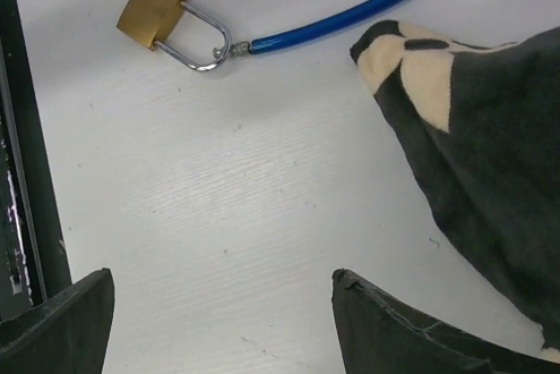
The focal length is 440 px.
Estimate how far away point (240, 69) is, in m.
0.378
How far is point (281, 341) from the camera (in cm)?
34.7
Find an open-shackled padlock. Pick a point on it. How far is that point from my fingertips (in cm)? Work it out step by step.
Where the fingertips would meet: pixel (222, 278), depth ≈ 14.9 cm
Open-shackled padlock: pixel (154, 10), depth ≈ 38.8 cm
Forward = object depth - fingertip depth = 38.8 - 14.9 = 23.9 cm
Right of the fingertips ≈ -6.3 cm
Down from the fingertips ≈ -20.8 cm
Straight-line distance = √(forward² + right² + down²) = √(23.9² + (-6.3)² + (-20.8)²) = 32.3 cm
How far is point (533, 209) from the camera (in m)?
0.222
